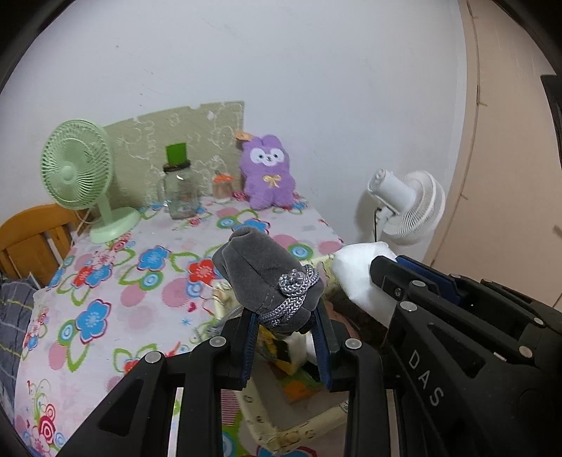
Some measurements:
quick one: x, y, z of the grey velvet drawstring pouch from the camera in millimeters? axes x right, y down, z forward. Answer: (-5, 16, 91)
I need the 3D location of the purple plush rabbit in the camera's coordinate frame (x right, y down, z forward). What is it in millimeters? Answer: (-49, -215, 530)
